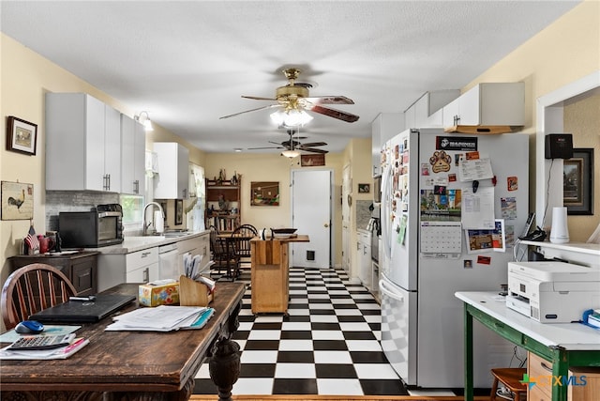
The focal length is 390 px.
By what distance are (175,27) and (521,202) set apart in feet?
8.70

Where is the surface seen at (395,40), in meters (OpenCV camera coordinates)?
(0.69, -1.16, 2.83)

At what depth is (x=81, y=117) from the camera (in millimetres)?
3303

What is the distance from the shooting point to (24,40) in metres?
2.87

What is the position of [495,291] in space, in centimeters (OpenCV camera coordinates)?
(136, 63, 271)

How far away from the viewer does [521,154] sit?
273cm

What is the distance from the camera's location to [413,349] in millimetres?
2738

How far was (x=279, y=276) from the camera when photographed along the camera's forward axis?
14.9ft

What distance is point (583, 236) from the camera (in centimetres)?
265

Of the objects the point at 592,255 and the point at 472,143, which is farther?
the point at 472,143

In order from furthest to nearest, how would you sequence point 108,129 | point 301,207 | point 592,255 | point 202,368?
point 301,207, point 108,129, point 202,368, point 592,255

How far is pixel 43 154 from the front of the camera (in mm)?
3260

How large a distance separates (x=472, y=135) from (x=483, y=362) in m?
1.58

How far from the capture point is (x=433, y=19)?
2.50 metres

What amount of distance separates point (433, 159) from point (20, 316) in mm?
2579

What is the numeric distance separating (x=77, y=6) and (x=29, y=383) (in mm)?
2216

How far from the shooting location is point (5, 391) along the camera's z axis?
1044 mm

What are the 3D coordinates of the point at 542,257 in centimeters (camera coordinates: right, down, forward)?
(157, 37, 252)

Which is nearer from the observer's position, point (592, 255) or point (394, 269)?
point (592, 255)

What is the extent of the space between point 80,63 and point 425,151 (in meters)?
2.92

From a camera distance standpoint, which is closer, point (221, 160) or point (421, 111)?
point (421, 111)

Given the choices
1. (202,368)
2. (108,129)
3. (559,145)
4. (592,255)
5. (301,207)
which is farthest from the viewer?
(301,207)

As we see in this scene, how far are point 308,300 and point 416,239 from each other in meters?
2.90
